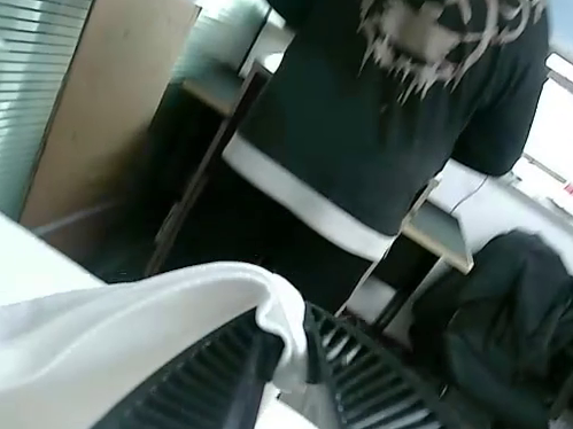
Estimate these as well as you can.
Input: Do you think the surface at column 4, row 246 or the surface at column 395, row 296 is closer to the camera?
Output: The surface at column 4, row 246
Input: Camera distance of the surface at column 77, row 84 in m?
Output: 1.41 m
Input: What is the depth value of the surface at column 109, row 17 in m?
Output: 1.34 m
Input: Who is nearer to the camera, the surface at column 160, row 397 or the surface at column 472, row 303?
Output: The surface at column 160, row 397
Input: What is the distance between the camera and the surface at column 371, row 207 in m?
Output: 0.99 m
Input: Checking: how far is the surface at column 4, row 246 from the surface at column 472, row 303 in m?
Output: 1.76 m
